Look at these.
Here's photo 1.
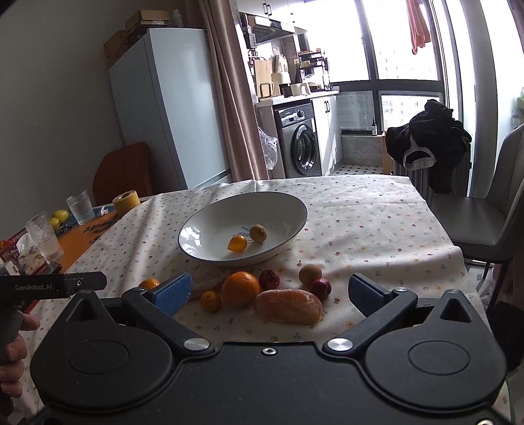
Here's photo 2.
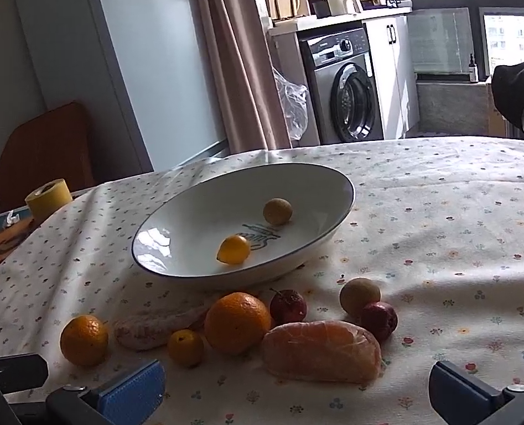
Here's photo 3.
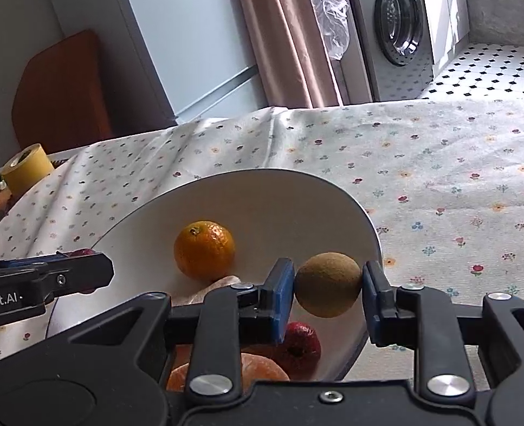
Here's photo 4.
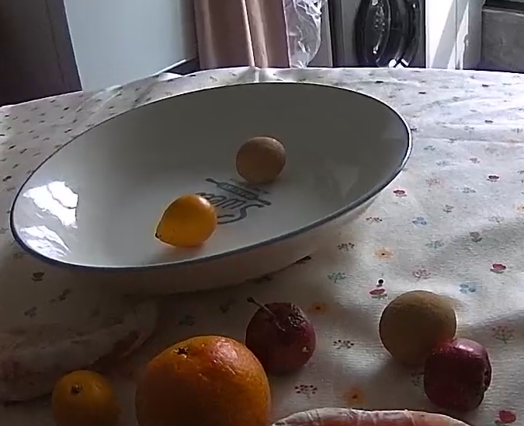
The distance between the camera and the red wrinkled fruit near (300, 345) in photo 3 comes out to 0.174 meters.
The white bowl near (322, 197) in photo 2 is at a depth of 0.389 meters.
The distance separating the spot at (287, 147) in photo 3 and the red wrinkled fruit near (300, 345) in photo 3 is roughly 0.228 meters.
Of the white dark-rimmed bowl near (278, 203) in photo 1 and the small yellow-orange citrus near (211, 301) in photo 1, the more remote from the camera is the white dark-rimmed bowl.
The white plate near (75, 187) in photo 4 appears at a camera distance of 0.322 meters.
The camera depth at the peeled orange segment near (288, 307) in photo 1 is 0.238 meters.
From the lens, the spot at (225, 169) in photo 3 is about 0.380 meters away.
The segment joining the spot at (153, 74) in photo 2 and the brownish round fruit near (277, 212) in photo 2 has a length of 0.902 meters.
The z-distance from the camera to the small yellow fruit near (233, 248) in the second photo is 0.343 meters.
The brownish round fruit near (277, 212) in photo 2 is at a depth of 0.387 meters.
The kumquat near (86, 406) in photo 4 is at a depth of 0.181 meters.
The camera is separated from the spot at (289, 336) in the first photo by 0.221 meters.
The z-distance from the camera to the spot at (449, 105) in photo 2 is 2.517 meters.
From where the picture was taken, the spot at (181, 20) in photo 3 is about 0.938 meters away.
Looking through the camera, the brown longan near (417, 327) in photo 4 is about 0.189 meters away.
